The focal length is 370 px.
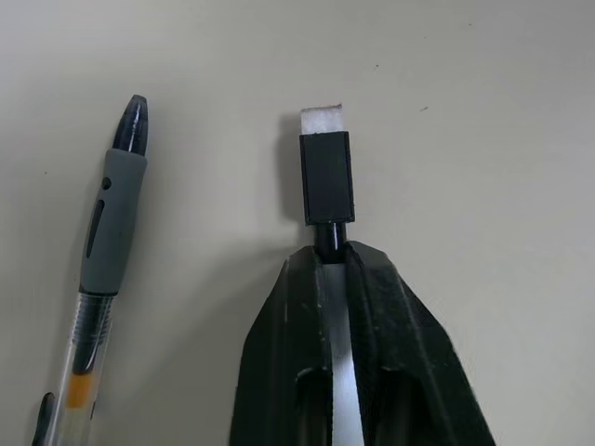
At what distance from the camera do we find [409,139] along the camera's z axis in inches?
4.03

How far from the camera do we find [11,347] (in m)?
0.10

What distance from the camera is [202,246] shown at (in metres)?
0.10

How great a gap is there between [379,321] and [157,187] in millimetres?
73

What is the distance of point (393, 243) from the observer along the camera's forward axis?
102 mm

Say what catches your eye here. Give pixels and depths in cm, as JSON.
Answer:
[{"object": "marker", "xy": [327, 186], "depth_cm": 9.4}]

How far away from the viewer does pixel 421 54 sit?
0.339ft

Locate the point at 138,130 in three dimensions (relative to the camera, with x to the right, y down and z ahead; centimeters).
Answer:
(-4.4, -2.6, 9.9)

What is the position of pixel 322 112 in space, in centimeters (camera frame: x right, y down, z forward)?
(0.6, -3.0, 9.7)

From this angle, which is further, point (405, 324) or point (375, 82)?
point (375, 82)

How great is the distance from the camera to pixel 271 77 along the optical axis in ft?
0.34

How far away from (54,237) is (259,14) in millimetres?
88

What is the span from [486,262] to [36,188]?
5.12 inches

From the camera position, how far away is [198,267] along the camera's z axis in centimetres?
10.3

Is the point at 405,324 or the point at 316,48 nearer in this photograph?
the point at 405,324

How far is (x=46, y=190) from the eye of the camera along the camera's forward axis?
105 mm
